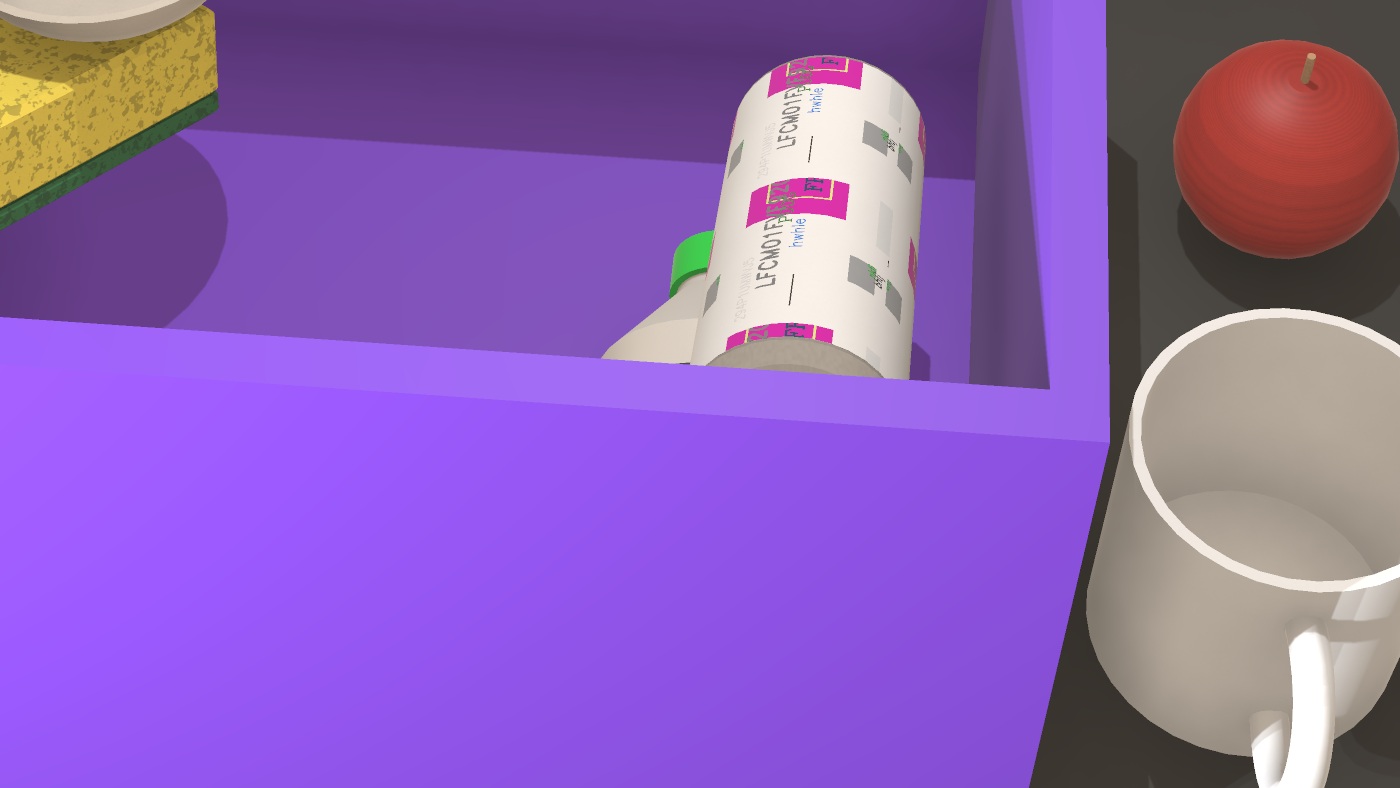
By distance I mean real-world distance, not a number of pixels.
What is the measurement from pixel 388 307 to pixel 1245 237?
0.25m

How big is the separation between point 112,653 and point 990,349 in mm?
232

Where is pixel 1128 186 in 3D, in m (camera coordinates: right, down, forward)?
(0.132, -0.064, 0.777)

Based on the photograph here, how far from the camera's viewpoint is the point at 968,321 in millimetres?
744

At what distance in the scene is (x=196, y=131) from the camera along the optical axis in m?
0.79

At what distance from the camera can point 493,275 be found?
75.4 cm

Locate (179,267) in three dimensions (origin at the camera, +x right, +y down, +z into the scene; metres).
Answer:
(-0.156, -0.038, 0.756)

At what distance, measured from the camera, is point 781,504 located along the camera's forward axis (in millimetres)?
483

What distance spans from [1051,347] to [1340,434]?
0.23m

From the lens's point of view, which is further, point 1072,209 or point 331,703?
point 331,703

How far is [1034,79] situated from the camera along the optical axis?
556 mm

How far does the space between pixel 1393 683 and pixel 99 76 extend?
1.265 feet

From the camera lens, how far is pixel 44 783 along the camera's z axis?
0.61 meters

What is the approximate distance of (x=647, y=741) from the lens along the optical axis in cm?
56.8

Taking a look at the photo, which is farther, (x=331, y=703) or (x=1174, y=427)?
(x=1174, y=427)

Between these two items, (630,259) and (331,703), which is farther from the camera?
(630,259)

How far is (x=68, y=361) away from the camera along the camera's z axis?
0.47m
